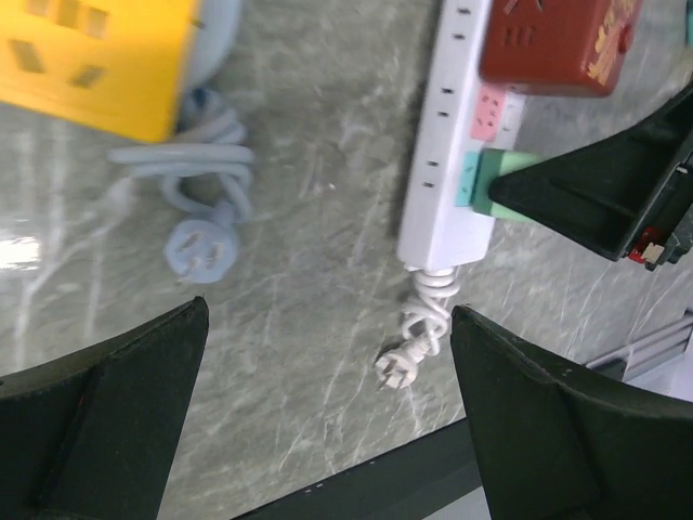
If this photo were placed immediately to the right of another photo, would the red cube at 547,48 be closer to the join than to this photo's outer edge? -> No.
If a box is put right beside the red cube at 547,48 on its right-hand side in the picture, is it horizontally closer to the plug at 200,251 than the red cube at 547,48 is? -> No.
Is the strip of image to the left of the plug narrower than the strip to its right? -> Yes.
